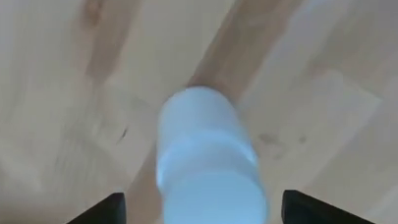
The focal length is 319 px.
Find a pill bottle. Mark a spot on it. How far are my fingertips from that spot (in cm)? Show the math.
Where the fingertips would meet: at (202, 201), depth ≈ 11.0 cm
Pill bottle: at (207, 170), depth ≈ 10.3 cm
Forward = object depth − fingertip depth = 10.3 − 11.0 = -0.7 cm
Right of the fingertips ≈ 0.1 cm
Down from the fingertips ≈ -1.1 cm
Straight-line distance = √(forward² + right² + down²) = √((-0.7)² + 0.1² + (-1.1)²) = 1.3 cm
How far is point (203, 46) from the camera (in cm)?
14.8
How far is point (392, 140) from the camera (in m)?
0.175
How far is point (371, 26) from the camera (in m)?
0.144
